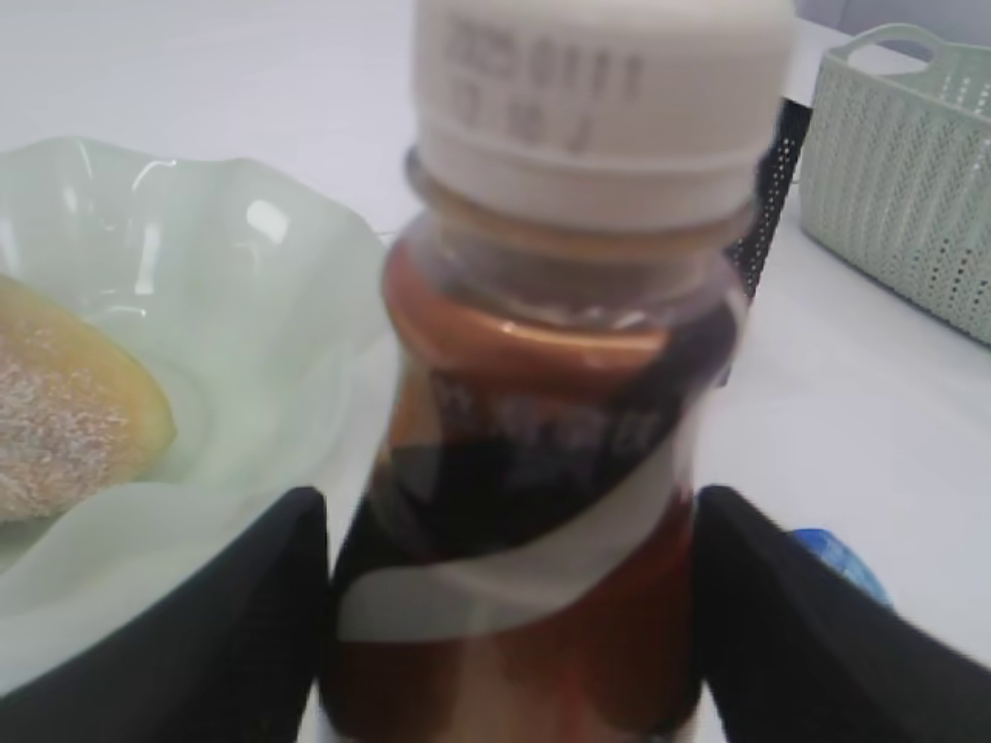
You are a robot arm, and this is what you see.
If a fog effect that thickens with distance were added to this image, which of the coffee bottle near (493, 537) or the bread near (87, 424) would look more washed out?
The bread.
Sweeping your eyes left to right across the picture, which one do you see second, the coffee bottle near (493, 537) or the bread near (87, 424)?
The coffee bottle.
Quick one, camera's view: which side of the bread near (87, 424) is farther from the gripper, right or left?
Left.
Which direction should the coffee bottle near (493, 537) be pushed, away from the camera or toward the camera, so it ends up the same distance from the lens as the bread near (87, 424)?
Away from the camera.
